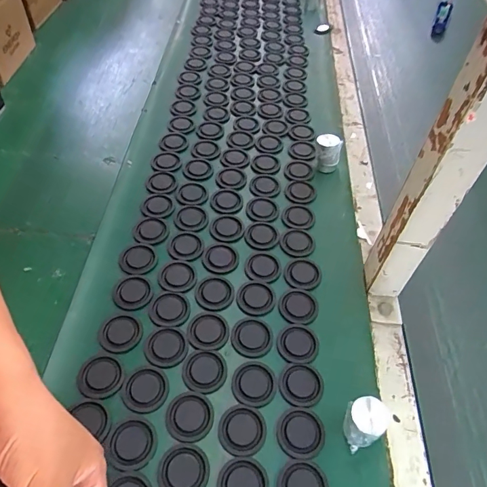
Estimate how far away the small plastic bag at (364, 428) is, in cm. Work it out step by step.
Edges: (365, 396), (365, 447)
Physical size ≈ 4.9 cm
Size in the image = 447 - 396 = 51 px
Focal length ≈ 410 px
Distance = focal length × physical size / size in the image = 410 × 4.9 / 51 = 39.4 cm
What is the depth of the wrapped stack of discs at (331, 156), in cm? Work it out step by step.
Edges: (329, 133), (329, 173)
Physical size ≈ 6.0 cm
Size in the image = 173 - 133 = 40 px
Distance = focal length × physical size / size in the image = 410 × 6.0 / 40 = 61.5 cm
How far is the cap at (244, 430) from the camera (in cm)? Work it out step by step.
Edges: (241, 406), (241, 456)
Physical size ≈ 4.9 cm
Size in the image = 456 - 406 = 50 px
Distance = focal length × physical size / size in the image = 410 × 4.9 / 50 = 40.2 cm
